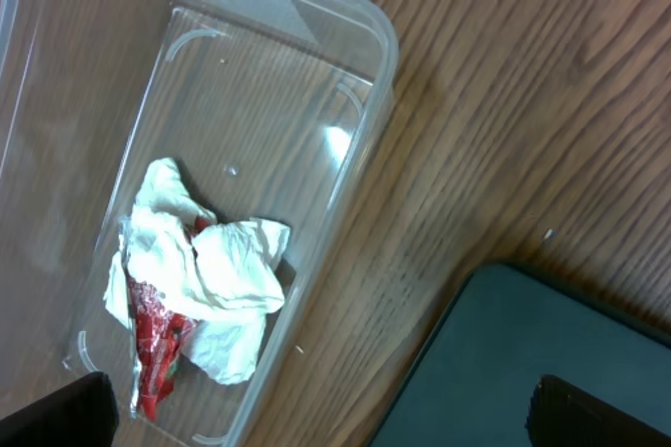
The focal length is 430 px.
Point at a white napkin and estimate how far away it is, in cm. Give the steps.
Position in the image: (219, 287)
Edges: (127, 231), (267, 313)
Apparent span = √((267 - 127)² + (313 - 231)²) = 162 px
Real span ≈ 10.2 cm
Depth = focal length × real span / apparent span = 430 × 10.2 / 162 = 27.1 cm
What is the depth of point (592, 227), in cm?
23.3
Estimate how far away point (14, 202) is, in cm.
25.0
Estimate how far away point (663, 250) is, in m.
0.23
